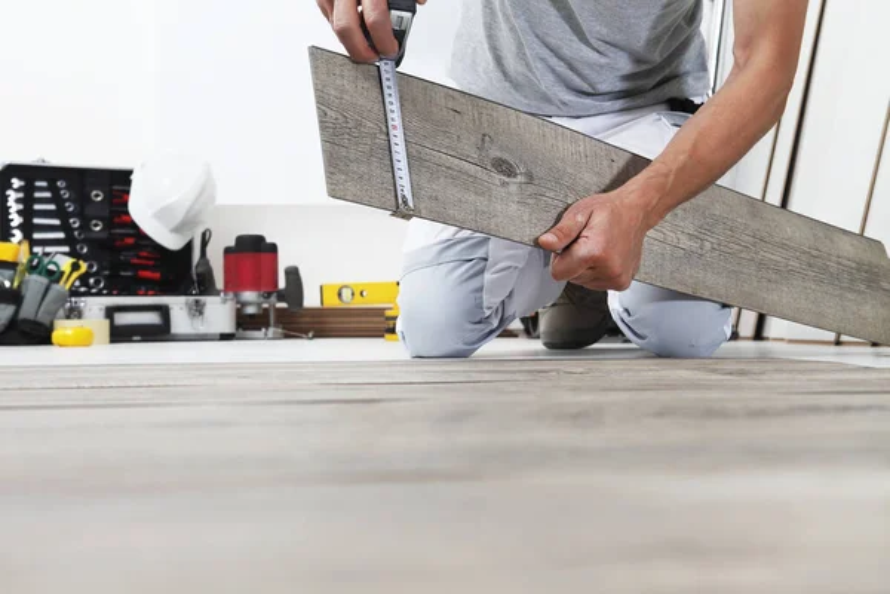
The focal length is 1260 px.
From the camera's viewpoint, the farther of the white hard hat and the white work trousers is the white hard hat.
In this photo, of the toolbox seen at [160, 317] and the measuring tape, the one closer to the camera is the measuring tape.
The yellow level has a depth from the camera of 2.79 m.
